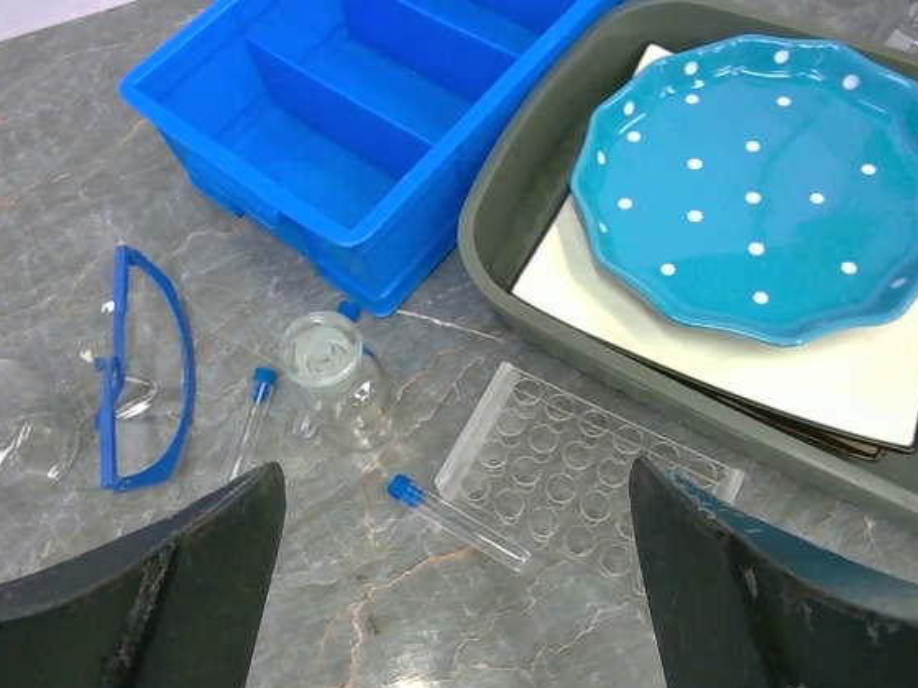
<question>how far do the fingers have to go forward to get to the blue dotted plate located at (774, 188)
[cm] Digits only.</question>
<answer>22.8</answer>
<question>How far does the blue dotted plate sit to either side of the jaws (cm)? Digits only. Use signs: + is right.</question>
<answer>17.1</answer>
